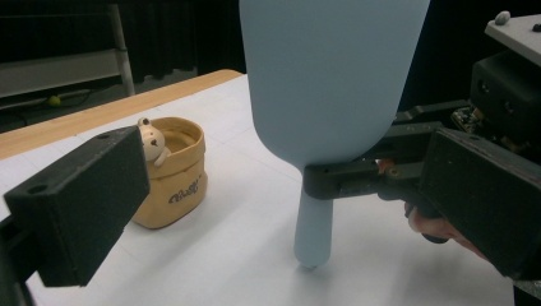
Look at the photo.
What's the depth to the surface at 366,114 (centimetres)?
13.1

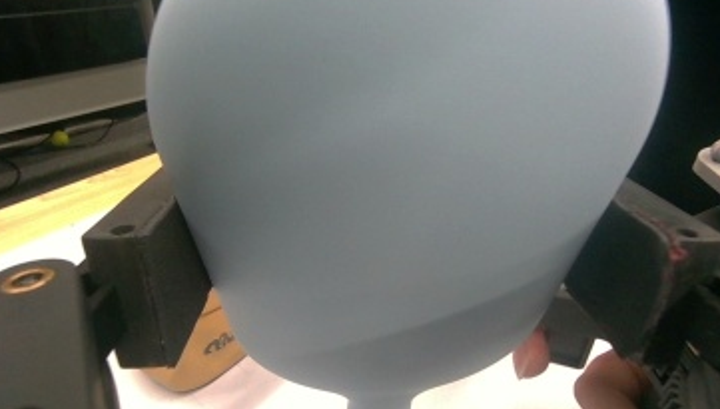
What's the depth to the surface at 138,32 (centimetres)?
158.6

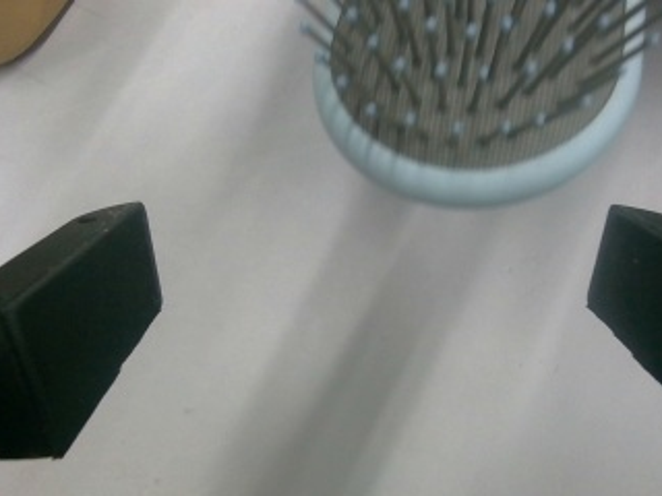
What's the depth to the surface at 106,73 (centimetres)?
16.2

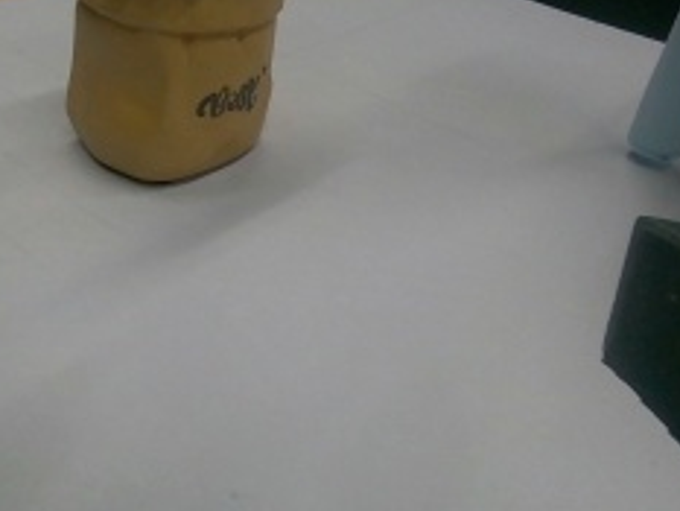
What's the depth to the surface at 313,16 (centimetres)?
43.6

